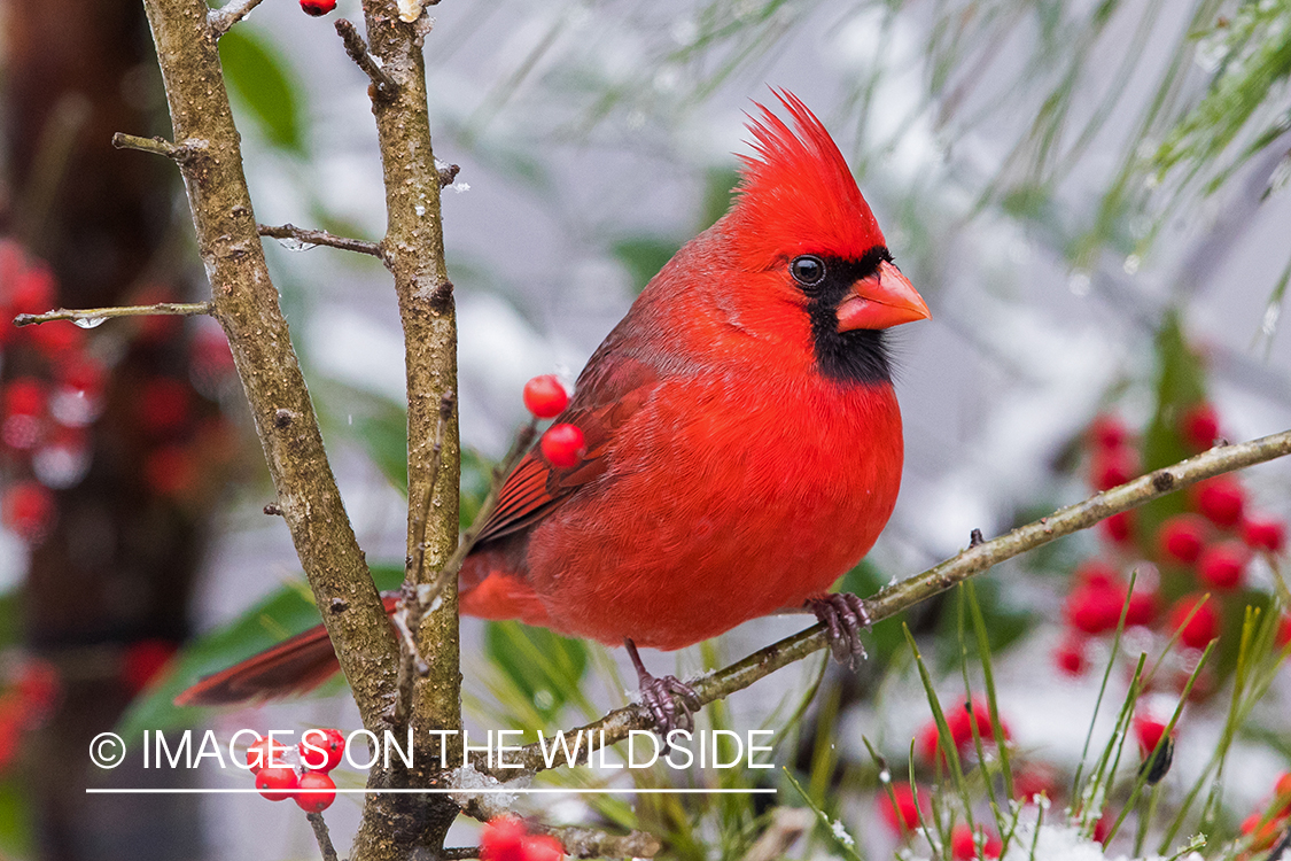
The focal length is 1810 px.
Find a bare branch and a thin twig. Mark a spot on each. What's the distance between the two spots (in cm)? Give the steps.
Bare branch: at (119, 310), depth: about 42.1 cm
Thin twig: at (412, 580), depth: about 41.6 cm
Gap in the image plane: about 9.3 cm
Depth gap = 42.1 - 41.6 = 0.5 cm
Straight-line distance = sqrt(gap in the image plane^2 + depth gap^2) = sqrt(9.3^2 + 0.5^2) = 9.3 cm
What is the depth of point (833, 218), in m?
0.55
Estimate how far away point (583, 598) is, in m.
0.58
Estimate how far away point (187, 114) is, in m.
0.44
